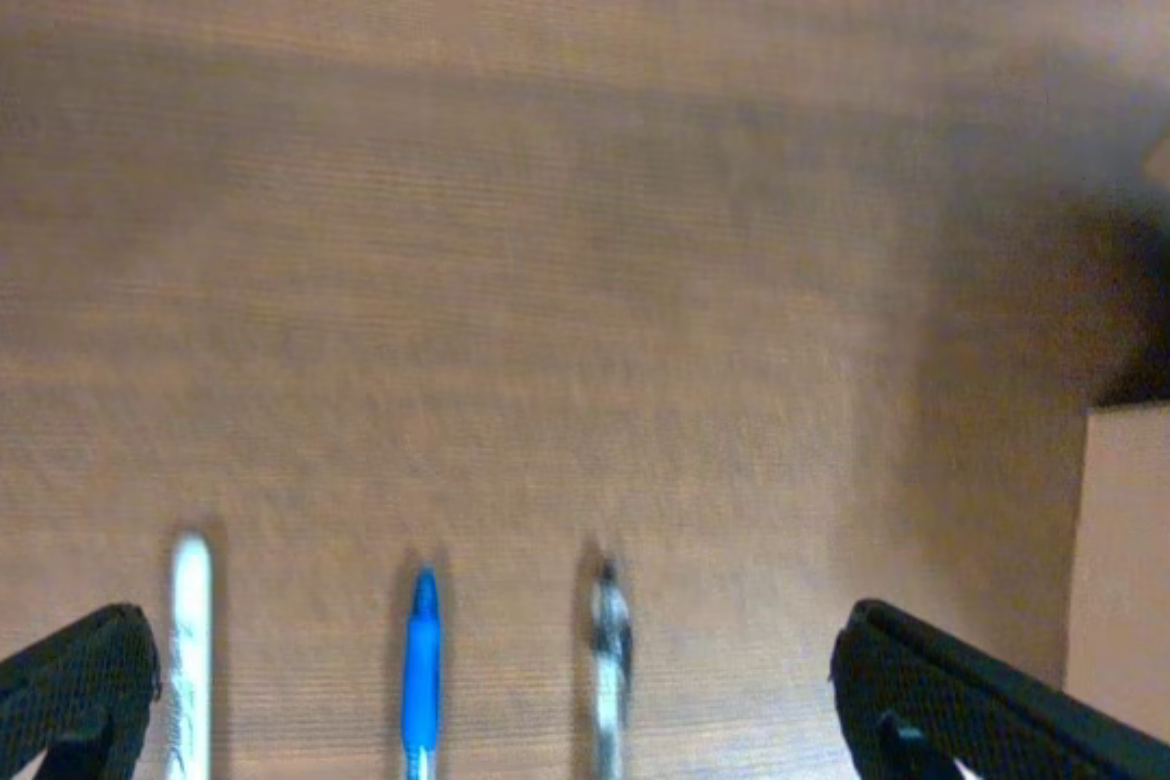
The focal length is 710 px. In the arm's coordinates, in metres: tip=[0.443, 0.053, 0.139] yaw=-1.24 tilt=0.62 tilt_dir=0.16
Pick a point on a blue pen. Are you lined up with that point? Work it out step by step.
Blue pen: pixel (425, 629)
Where the gripper would land if it went straight down: (451, 553)
Offset right in the image ~ -0.008 m
Offset up in the image ~ -0.024 m
Image right, in the arm's axes = (cos(yaw), sin(yaw)) = (cos(-1.24), sin(-1.24)) = (0.325, -0.946)
Image up, in the arm's axes = (-sin(yaw), cos(yaw)) = (0.946, 0.325)
Move = offset right * image right + offset up * image up = -0.008 * (0.325, -0.946) + (-0.024) * (0.946, 0.325) = (-0.025, 0.000) m
Goal = tip + move = (0.443, 0.053) + (-0.025, 0.000) = (0.418, 0.053) m
Length of the move = sqrt((-0.025)**2 + 0.000**2) = 0.025 m
Lined up (within 0.02 m)? 0.025 >= 0.02, so no
